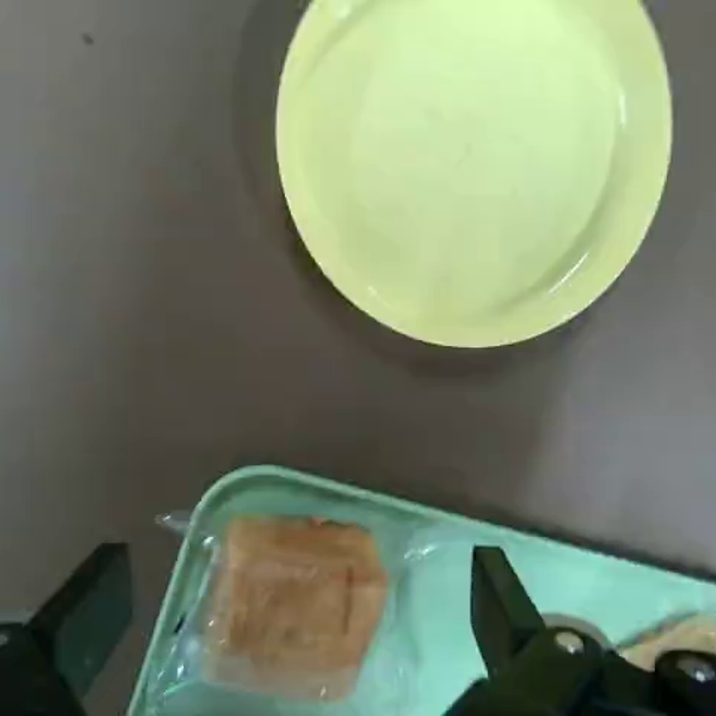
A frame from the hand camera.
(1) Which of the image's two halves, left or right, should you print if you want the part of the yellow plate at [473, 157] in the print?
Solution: Right
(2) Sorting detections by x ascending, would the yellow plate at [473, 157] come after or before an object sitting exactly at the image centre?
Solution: After
